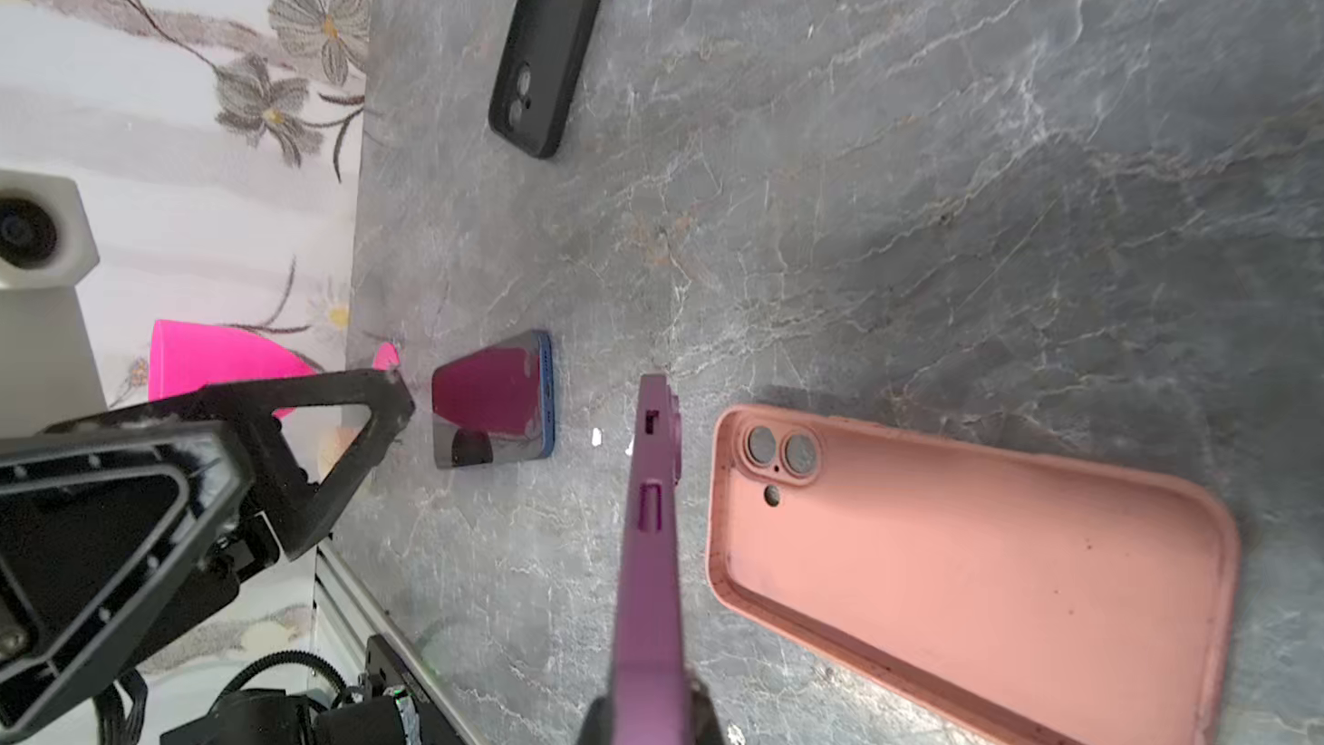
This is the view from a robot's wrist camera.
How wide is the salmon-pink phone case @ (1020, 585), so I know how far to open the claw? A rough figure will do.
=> About 75 mm
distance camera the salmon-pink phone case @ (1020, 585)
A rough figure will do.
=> About 169 mm
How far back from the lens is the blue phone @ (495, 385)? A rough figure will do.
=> About 398 mm
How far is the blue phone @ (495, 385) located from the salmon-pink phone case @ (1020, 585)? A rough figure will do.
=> About 309 mm
